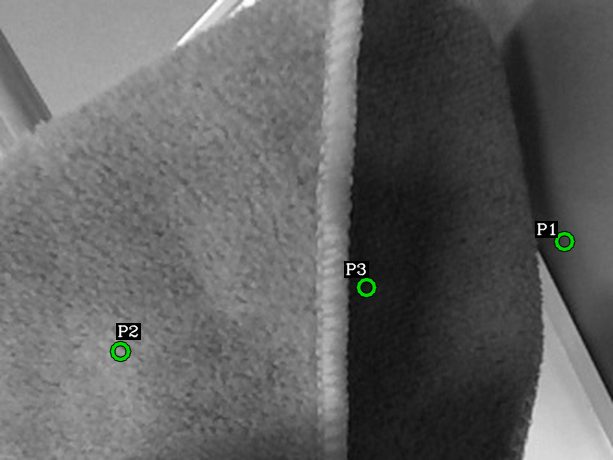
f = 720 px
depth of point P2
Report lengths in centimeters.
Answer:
14.5
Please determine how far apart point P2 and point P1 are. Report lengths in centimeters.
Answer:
11.9
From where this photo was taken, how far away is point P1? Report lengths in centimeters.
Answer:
19.3
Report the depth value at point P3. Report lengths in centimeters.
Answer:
14.4
